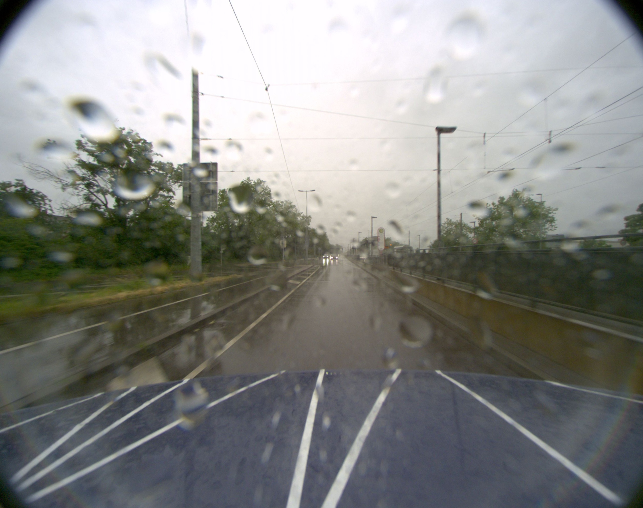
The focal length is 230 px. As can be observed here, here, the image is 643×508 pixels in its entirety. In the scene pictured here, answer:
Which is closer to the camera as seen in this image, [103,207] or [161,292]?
[161,292]

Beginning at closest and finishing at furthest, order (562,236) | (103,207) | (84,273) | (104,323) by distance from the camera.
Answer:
(104,323) < (84,273) < (103,207) < (562,236)

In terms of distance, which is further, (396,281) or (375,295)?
(396,281)

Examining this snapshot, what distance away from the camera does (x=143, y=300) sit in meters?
7.80

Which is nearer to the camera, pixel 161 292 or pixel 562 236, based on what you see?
pixel 161 292

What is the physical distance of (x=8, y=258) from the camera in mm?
13667

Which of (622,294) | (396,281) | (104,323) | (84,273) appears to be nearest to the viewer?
(622,294)

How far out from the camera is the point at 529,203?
3661cm

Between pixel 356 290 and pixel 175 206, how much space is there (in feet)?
74.9

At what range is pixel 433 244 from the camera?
69188 millimetres

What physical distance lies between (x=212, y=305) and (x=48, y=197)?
1011 inches

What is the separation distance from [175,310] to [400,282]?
8.31 meters

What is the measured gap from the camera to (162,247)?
926 inches

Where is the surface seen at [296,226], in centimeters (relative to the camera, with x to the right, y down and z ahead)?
(-616, -685, 5194)

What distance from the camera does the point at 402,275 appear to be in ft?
31.2

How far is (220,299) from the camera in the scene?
810cm

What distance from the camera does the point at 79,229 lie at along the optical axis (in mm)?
23451

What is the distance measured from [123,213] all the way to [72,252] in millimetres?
4372

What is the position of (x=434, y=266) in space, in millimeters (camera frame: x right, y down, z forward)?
(3263, 286, 6560)

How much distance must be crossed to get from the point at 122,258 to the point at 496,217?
167 feet

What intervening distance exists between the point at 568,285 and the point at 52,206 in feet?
110

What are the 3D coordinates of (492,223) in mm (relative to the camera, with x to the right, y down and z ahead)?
(28205, -5475, 37604)

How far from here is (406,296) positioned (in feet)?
24.9
